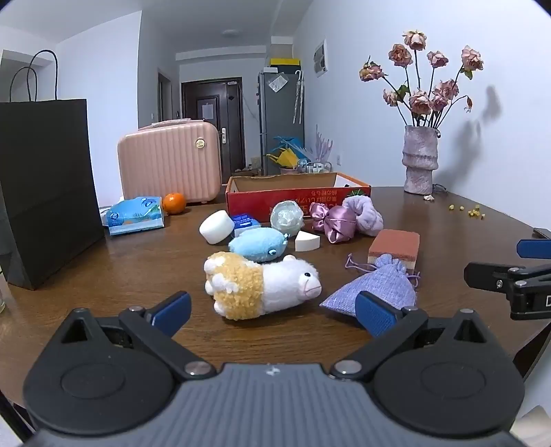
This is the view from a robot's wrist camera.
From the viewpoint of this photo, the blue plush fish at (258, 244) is 37.8 centimetres away.
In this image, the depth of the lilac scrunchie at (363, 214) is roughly 45.0 centimetres.
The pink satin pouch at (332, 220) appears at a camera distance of 44.7 centimetres.
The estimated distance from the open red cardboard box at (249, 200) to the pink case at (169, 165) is 30.1 centimetres.
